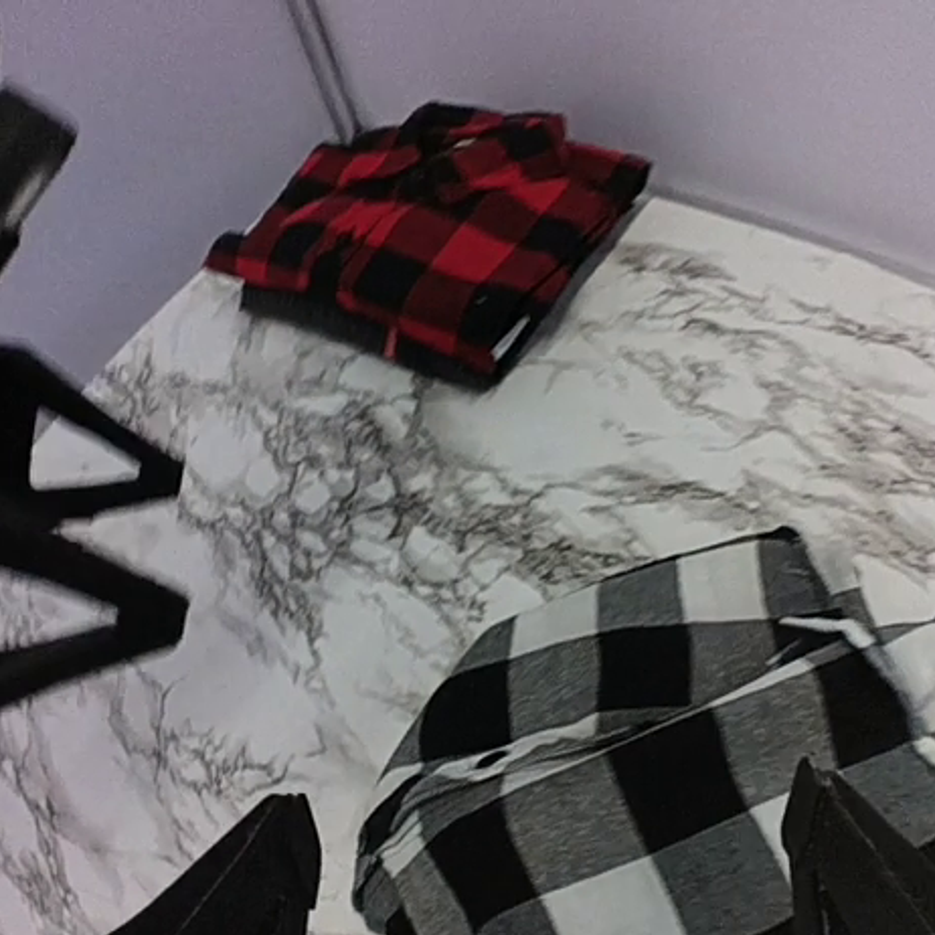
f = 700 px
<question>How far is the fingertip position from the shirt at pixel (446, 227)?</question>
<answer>38.8cm</answer>
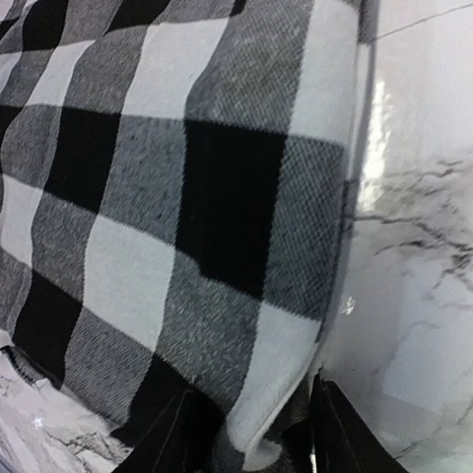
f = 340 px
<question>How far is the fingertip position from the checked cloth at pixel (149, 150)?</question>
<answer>8.9cm</answer>
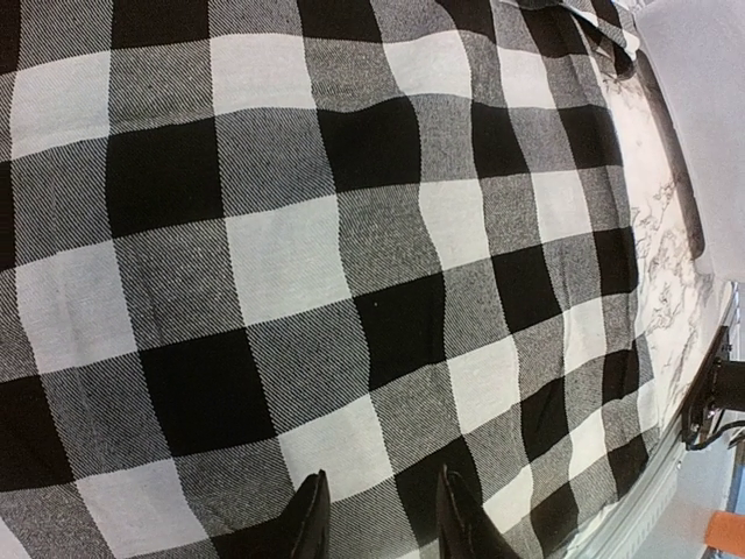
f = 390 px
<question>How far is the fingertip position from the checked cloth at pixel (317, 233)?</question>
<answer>8.9cm</answer>
